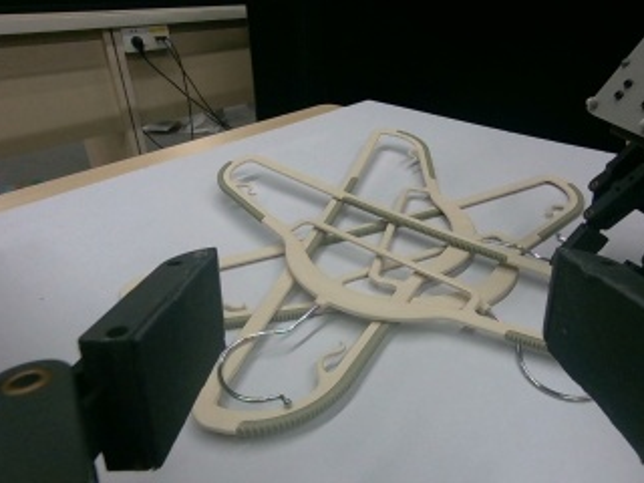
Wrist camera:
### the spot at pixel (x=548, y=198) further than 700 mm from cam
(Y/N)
N

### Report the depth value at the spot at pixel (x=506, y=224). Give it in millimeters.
371 mm

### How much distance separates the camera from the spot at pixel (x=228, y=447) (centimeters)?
20.7 cm

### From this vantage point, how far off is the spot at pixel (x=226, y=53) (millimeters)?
1765 mm

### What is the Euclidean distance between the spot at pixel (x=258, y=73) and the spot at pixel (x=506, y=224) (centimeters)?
125.8 cm

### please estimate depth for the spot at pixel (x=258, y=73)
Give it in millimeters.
1448 mm

